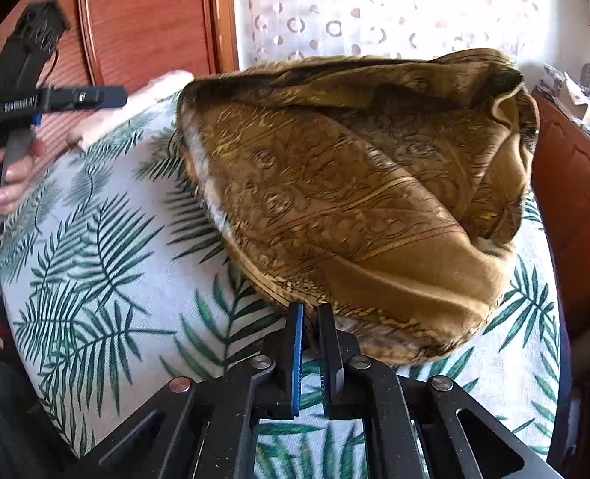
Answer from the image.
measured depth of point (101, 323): 5.5 inches
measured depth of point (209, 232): 7.4 inches
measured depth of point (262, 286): 5.6 inches
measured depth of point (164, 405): 2.1 inches
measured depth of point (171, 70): 36.1 inches
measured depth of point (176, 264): 6.7 inches
